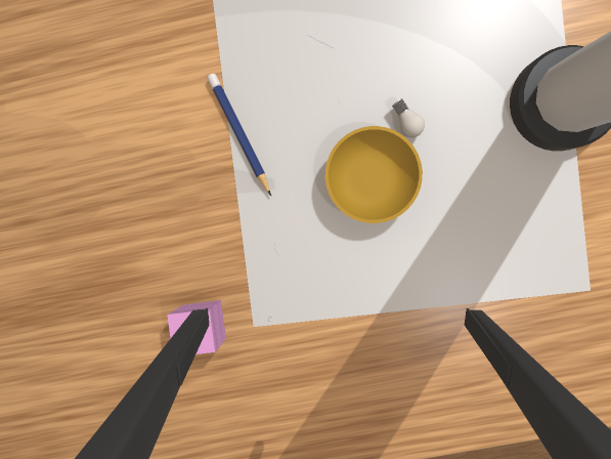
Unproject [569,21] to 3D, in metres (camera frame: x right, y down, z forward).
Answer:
(0.243, -0.192, 0.353)

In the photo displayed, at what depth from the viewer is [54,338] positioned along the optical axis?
390mm

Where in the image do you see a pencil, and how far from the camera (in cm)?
(237, 130), 36.4 cm

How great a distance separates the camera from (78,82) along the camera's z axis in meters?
0.379

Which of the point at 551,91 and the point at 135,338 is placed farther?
the point at 135,338

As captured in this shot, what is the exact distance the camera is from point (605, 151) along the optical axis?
35.6 centimetres

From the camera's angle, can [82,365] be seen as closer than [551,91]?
No

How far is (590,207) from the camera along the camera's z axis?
35.8 cm

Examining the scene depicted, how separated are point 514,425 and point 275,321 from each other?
249mm

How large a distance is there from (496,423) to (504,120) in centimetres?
28.8

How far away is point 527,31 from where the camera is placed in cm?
35.5

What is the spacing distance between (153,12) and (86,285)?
0.272m

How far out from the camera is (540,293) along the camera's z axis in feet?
1.191

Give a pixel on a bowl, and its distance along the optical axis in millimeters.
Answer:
(374, 174), 363 millimeters

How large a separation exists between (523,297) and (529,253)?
0.042 m

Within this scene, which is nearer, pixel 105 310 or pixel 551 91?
pixel 551 91

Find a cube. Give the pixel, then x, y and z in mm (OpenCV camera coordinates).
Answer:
(215, 327), at (-81, 88, 353)

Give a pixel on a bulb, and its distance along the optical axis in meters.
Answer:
[408,120], 0.344 meters

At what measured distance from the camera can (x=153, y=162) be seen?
1.242ft

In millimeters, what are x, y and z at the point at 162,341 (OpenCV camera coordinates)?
(-141, 110, 384)

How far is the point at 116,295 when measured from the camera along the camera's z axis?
1.264 ft
